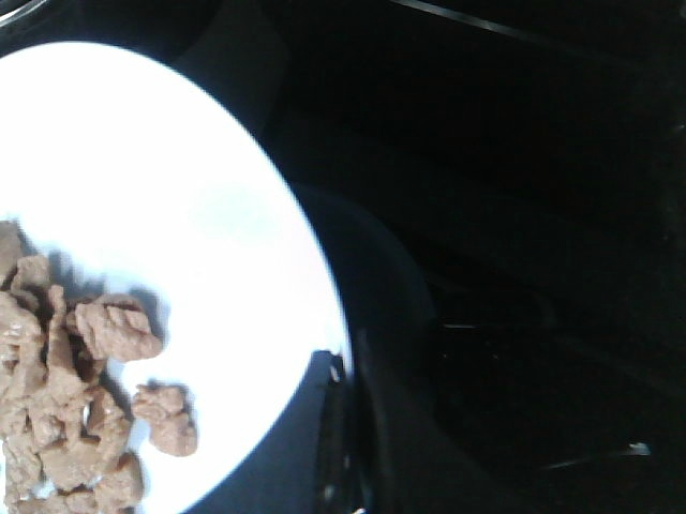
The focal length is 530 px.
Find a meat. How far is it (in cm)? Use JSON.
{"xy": [158, 406], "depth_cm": 13.2}
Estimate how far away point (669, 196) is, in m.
0.17
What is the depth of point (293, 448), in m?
0.08
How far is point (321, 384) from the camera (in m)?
0.10
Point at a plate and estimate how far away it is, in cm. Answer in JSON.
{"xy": [146, 193], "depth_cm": 12.8}
